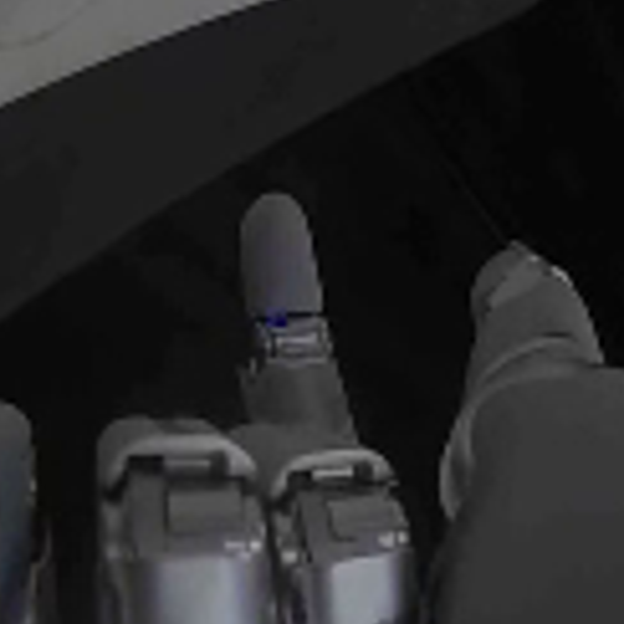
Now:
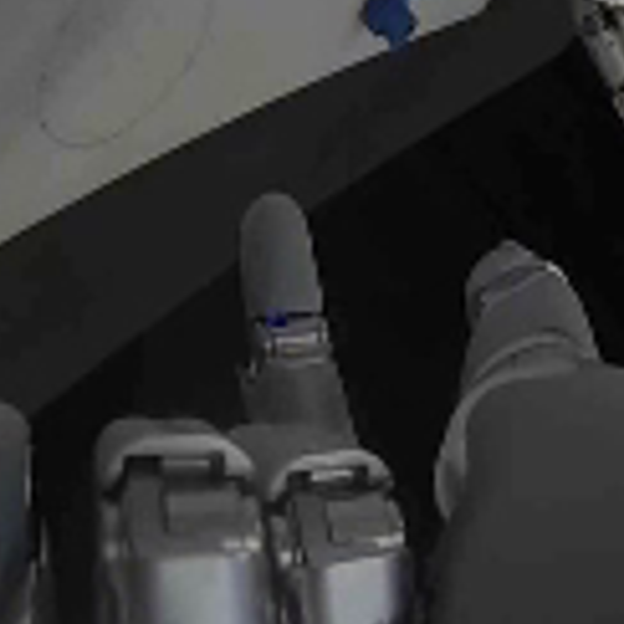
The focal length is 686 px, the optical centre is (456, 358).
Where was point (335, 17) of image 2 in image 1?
out of view
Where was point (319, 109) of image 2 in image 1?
[269, 35]
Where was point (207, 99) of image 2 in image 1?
[143, 6]
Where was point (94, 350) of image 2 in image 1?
[29, 278]
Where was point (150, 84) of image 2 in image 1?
out of view
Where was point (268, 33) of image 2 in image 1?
out of view
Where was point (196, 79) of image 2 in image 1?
out of view
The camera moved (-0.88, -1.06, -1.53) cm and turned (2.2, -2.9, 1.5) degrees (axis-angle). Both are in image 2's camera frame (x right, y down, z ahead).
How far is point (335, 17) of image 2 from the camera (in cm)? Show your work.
Match in image 1: out of view, so can't triangulate
Depth ~ 27.9 cm
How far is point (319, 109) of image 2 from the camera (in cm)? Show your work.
Match in image 1: (269, 35)
Lens distortion: too large to triangulate
Depth ~ 35.2 cm
